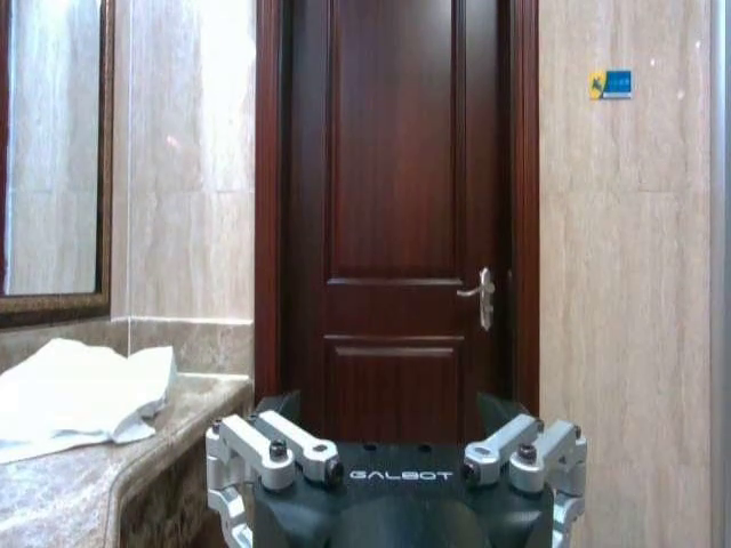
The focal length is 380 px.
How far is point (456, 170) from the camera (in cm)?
119.0
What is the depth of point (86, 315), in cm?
93.4
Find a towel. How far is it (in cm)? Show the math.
Position in the image: (81, 392)
Endpoints: (76, 341), (92, 443)
Size in the image = √((92 − 76)² + (443 − 341)²) = 103 px
Real size ≈ 17.6 cm
Depth = focal length × real size / size in the image = 380 × 17.6 / 103 = 64.9 cm
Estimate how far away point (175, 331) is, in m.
1.09
